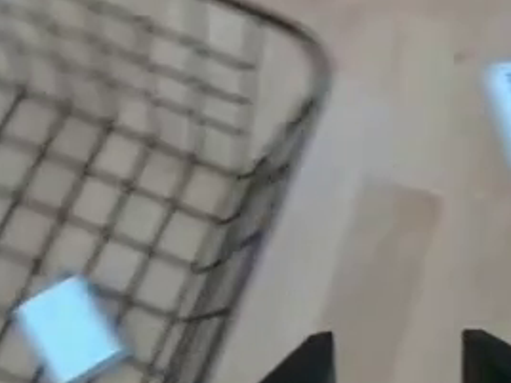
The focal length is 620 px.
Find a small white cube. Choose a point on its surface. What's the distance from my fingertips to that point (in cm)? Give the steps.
Where the fingertips would meet: pixel (393, 351), depth ≈ 11.0 cm
Small white cube: pixel (73, 330), depth ≈ 29.2 cm
Ahead = object depth - fingertip depth = 29.2 - 11.0 = 18.2 cm
Right of the fingertips ≈ -13.5 cm
Down from the fingertips ≈ 2.2 cm
Straight-line distance = √(ahead² + right² + down²) = √(18.2² + (-13.5)² + 2.2²) = 22.8 cm
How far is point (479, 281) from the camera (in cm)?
34.4
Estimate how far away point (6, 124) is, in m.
0.33
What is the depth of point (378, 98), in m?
0.36
